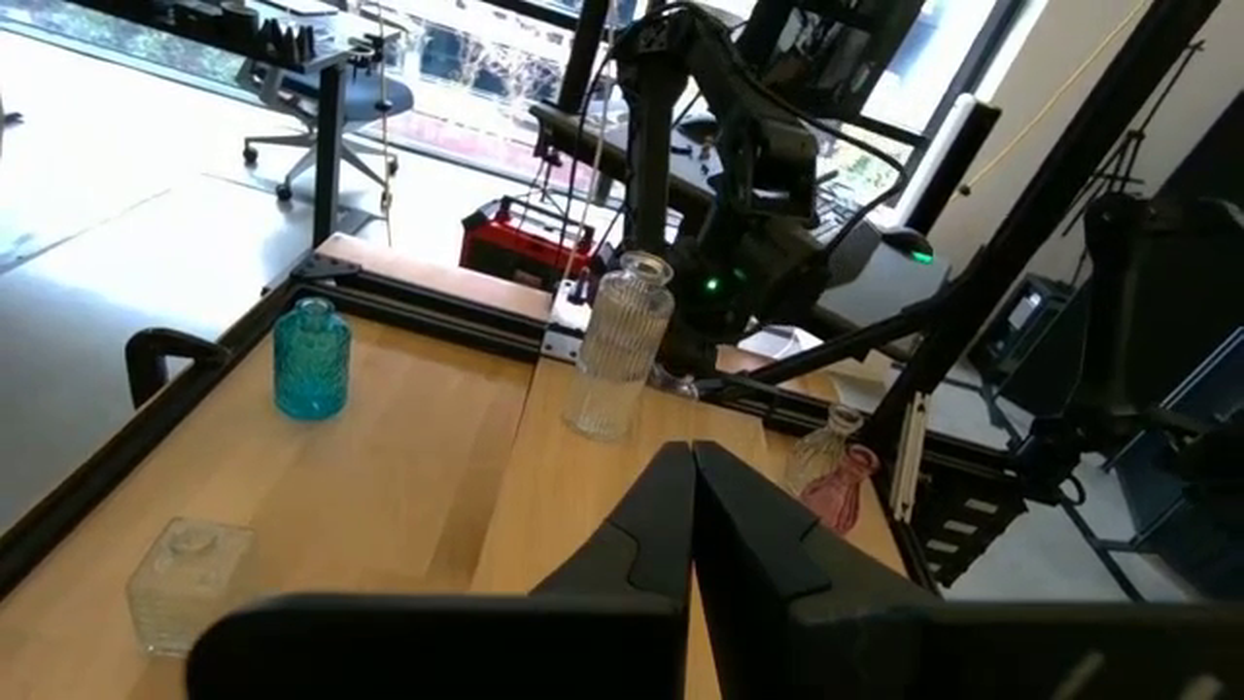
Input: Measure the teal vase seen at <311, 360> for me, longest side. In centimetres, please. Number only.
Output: 11.6
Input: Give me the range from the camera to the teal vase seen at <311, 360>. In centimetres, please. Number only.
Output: 55.5
